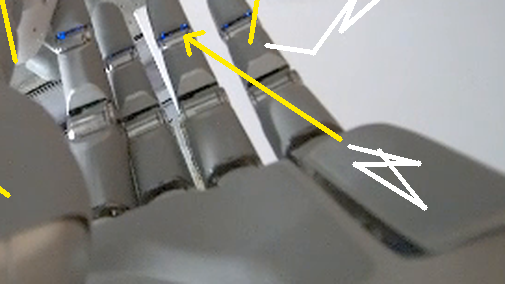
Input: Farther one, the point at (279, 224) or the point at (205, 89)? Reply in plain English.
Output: The point at (205, 89) is further away.
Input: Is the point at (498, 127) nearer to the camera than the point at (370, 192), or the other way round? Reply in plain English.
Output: The point at (370, 192) is closer to the camera.
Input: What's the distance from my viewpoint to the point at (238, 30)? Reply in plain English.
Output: About 5.2 in.
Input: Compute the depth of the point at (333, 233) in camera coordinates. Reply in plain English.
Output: Depth: 2.7 in.
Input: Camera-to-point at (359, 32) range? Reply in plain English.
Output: 8.9 in from the camera.
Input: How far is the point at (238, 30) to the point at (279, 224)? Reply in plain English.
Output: Roughly 3.1 in in a straight line.
